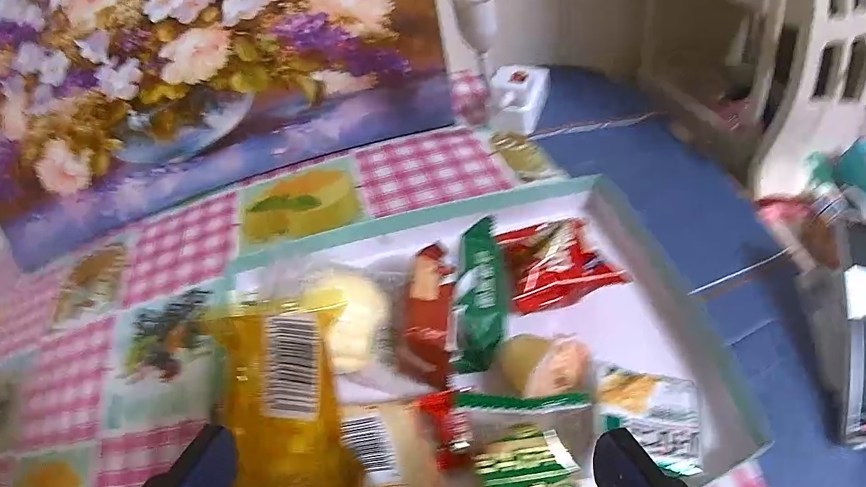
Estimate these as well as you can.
If the arm on the image's left takes whichever of the two is further left, which does it take, the flower painting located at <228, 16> or the green biscuit packet located at <480, 309>? -> The flower painting.
Someone behind the camera is looking at the flower painting. Which way should they turn their head to see the green biscuit packet located at <480, 309>, left or right? -> Right.
In standard image coordinates, where y grows downward, which of the flower painting or the green biscuit packet located at <480, 309> has the larger y value? -> The green biscuit packet.
